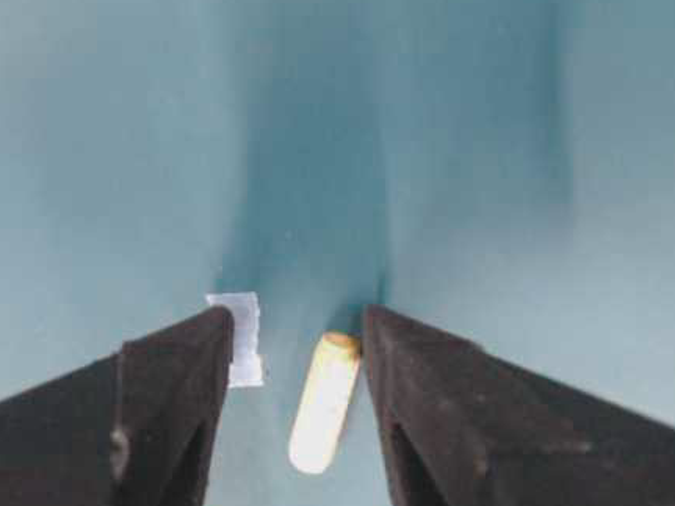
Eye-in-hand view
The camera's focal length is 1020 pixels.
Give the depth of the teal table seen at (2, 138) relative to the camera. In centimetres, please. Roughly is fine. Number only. 15
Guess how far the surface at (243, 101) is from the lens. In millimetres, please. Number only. 150
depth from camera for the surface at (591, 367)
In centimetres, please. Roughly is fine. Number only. 17
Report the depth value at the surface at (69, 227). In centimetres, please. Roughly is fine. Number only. 16
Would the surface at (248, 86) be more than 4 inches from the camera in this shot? yep
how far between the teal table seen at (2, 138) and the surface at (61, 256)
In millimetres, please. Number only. 20
